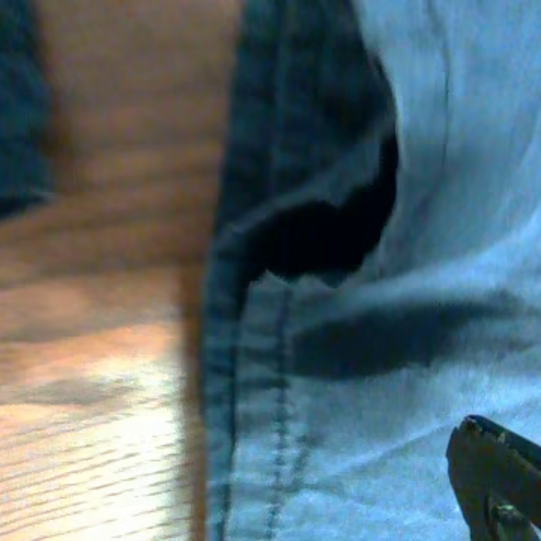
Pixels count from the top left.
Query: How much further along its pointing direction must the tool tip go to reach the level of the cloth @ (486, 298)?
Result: 2.3 inches.
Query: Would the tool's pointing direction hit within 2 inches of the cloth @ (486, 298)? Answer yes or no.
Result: No.
